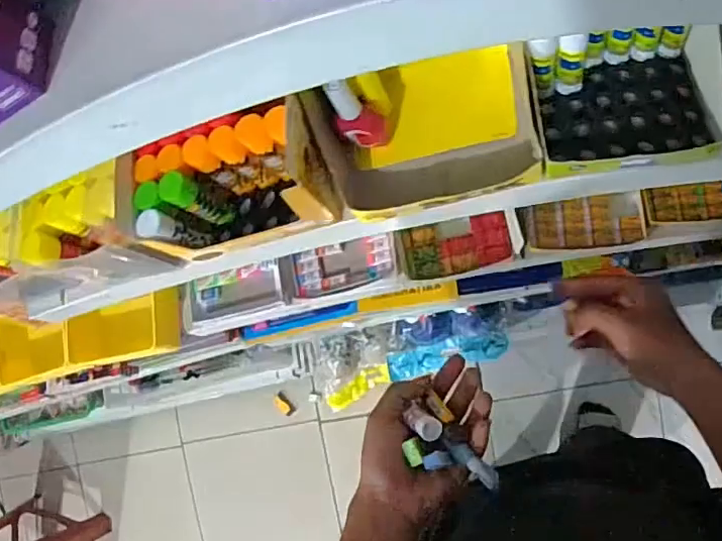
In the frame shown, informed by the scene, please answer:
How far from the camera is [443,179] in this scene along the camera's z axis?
44.3cm

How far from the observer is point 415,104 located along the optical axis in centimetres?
45.8

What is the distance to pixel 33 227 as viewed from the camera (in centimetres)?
43.4

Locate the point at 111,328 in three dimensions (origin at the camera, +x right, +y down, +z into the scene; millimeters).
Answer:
(-362, 68, 847)

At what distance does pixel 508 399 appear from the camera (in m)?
1.33

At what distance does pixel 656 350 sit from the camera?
45.9cm

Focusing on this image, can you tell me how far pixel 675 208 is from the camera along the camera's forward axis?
658 mm

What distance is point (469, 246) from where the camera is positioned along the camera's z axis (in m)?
0.72

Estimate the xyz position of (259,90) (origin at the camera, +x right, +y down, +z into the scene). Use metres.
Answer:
(-0.040, -0.068, 0.227)

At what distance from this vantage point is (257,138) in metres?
0.41

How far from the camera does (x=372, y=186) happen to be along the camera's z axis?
1.521 feet
